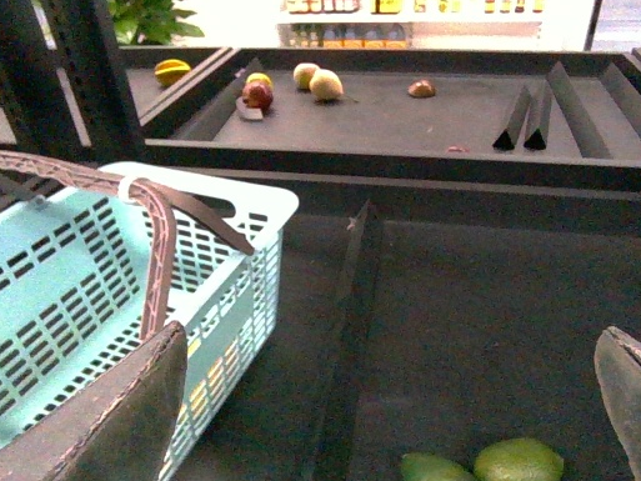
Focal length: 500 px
The estimated depth of the surface at (x=93, y=251) from the camera is 61 cm.
Of the surface at (x=44, y=480) and the surface at (x=511, y=405), the one in front from the camera's view is the surface at (x=44, y=480).
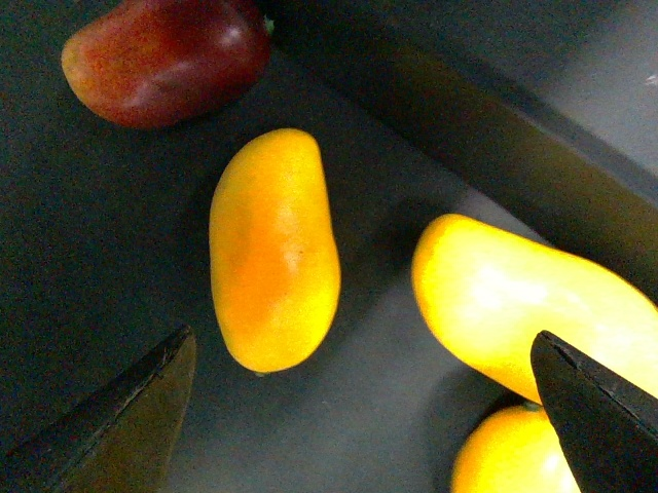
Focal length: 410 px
The estimated depth of the surface at (x=441, y=422) from the camera is 20 cm.
Of the surface at (x=2, y=125) and the surface at (x=398, y=186), the one in front from the camera's view is the surface at (x=398, y=186).
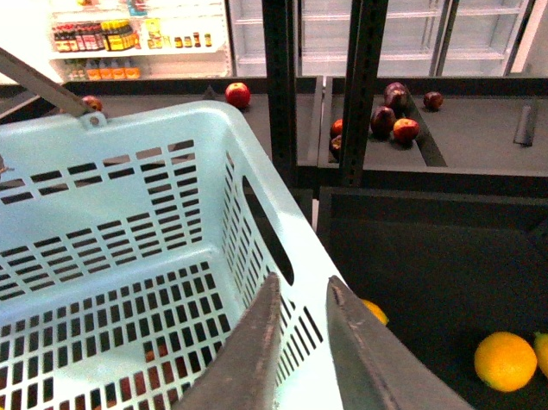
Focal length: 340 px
The estimated depth of the surface at (x=198, y=281) from the camera is 41 cm.
Of the surface at (x=292, y=95) and the surface at (x=192, y=197), the one in front from the camera's view is the surface at (x=192, y=197).
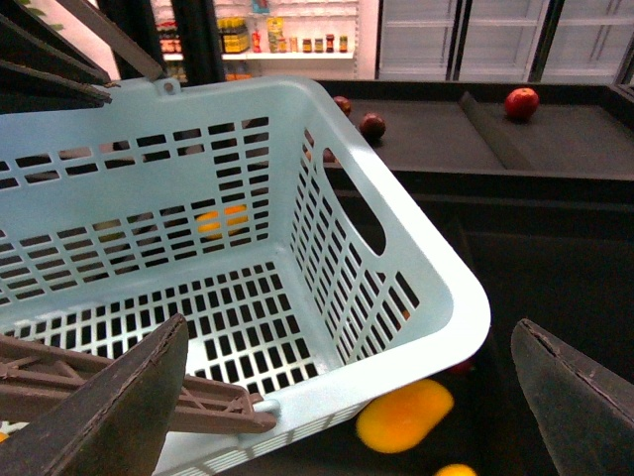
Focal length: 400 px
The estimated depth of the surface at (x=89, y=144) from the camera is 31 cm.
Of the surface at (x=297, y=222) and the surface at (x=618, y=446), the one in front from the camera's view is the surface at (x=618, y=446).
